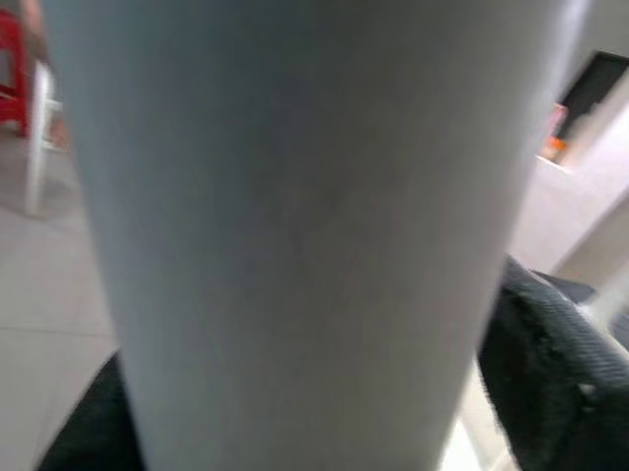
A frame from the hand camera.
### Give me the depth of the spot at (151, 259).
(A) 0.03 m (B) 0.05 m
(B)

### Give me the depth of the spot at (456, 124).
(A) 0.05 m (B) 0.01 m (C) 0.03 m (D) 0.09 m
(A)

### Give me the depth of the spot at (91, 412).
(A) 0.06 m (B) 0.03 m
(A)

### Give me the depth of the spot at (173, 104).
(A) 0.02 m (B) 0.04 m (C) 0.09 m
(B)

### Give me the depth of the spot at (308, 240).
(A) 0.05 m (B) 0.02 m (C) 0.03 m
(A)

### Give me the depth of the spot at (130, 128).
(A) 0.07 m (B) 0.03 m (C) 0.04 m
(C)

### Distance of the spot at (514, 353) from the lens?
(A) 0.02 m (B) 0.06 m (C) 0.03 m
(B)

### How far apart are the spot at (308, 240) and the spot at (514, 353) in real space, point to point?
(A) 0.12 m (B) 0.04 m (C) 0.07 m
(B)

